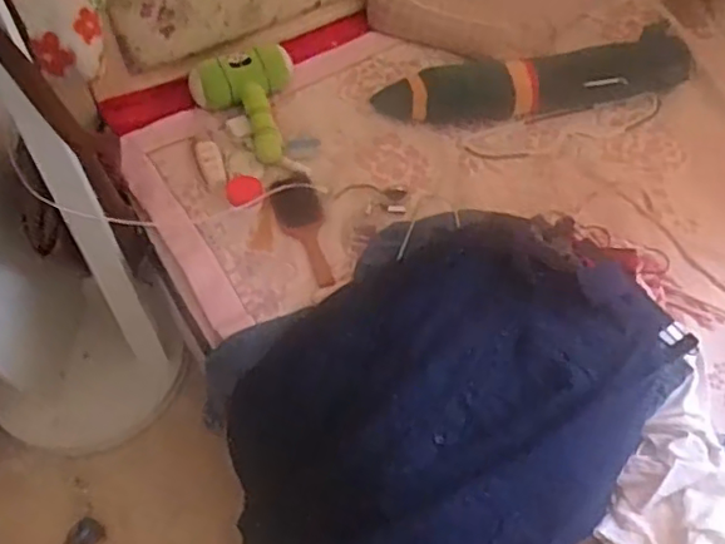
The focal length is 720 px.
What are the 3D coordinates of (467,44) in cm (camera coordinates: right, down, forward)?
(20.9, -45.4, 143.8)

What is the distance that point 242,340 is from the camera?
1.097 metres

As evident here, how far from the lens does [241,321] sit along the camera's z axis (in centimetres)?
111.3

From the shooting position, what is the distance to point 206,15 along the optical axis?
128.0cm

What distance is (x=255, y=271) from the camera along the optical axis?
1172 millimetres

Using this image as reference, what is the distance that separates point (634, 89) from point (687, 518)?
808 millimetres

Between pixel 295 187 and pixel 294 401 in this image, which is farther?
pixel 295 187

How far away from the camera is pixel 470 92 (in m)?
1.321

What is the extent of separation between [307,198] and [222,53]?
33.7 centimetres

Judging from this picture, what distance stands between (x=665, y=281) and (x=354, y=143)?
58.1cm

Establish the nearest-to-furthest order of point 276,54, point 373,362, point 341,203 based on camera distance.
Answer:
point 373,362, point 341,203, point 276,54

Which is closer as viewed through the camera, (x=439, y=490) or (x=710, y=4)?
(x=439, y=490)

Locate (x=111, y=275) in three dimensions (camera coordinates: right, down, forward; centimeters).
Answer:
(-44.7, 0.6, 128.1)

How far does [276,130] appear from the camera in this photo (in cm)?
131.7

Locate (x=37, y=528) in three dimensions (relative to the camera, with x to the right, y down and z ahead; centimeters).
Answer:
(-61.1, 48.2, 135.5)

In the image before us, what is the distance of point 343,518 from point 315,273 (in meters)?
0.403

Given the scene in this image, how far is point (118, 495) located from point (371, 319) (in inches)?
28.41

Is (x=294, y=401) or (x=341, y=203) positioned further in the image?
(x=341, y=203)

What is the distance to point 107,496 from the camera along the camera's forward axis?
4.594 ft

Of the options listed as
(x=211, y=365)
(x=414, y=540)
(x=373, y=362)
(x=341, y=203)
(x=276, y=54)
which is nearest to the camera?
(x=414, y=540)

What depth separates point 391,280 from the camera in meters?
1.073

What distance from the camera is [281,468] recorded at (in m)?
1.011

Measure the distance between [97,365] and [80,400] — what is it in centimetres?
7.3
